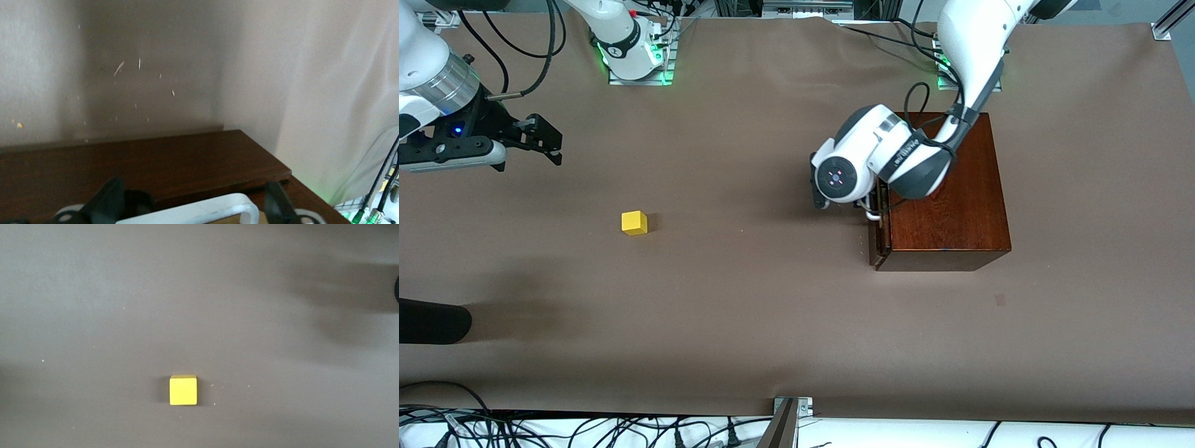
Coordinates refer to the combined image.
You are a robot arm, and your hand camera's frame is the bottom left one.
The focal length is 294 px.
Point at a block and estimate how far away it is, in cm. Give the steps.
Pixel: (183, 390)
Opposite edges: (183, 375), (183, 405)
Apparent size = 405 - 375 = 30 px
Real size ≈ 5.6 cm
Distance = focal length * real size / apparent size = 294 * 5.6 / 30 = 54.9 cm
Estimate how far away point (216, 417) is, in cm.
59.4
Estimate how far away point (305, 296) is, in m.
0.582
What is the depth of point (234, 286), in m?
0.580
